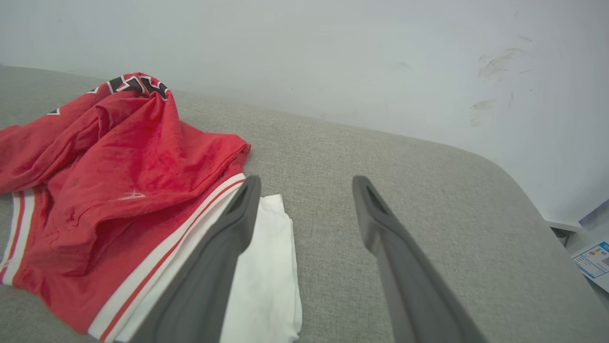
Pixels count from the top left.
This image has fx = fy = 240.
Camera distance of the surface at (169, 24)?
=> about 51.3 cm
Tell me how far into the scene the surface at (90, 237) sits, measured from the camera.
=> about 14.8 cm
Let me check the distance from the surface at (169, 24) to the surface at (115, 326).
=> about 59.7 cm
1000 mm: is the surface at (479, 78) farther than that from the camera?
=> no
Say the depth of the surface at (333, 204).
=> about 24.7 cm
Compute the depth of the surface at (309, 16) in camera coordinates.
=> about 46.7 cm
